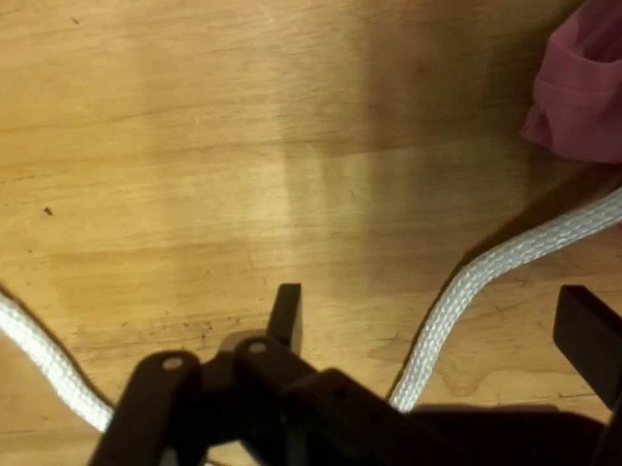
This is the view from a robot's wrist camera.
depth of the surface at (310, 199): 23cm.
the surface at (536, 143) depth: 20cm.
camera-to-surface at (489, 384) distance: 26cm.
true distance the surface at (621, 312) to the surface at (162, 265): 24cm.
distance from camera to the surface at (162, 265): 26cm.
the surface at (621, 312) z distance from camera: 24cm.
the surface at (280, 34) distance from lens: 21cm.
